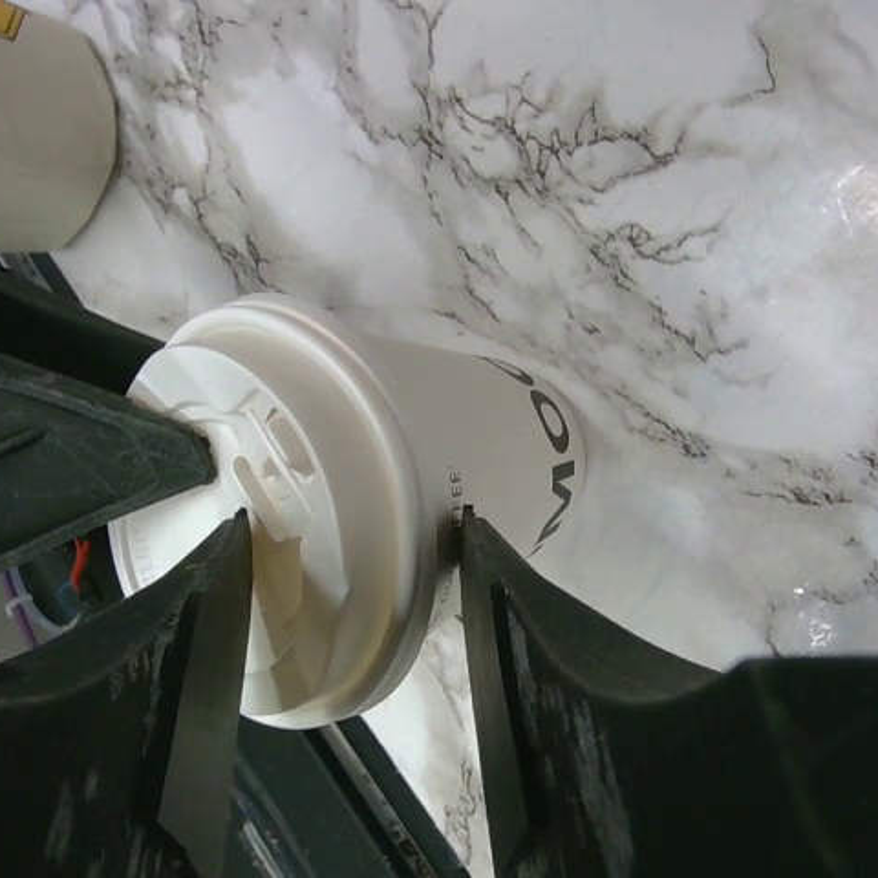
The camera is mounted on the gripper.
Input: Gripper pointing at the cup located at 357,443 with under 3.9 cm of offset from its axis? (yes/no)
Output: Yes
